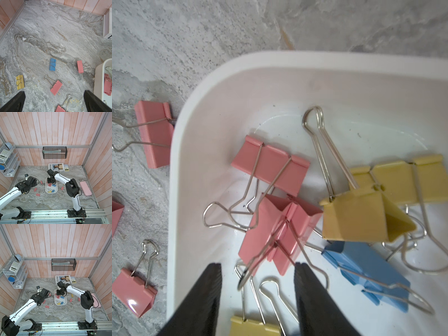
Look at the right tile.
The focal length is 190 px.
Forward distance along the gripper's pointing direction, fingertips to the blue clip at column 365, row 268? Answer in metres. 0.019
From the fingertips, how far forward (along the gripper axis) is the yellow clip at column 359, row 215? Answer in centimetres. 1.9
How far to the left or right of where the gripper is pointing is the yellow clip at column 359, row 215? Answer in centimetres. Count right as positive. 5.4
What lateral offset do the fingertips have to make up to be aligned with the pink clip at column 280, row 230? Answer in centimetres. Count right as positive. 1.3
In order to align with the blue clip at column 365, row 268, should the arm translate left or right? right
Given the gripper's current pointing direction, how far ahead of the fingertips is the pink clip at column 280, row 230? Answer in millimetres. 32
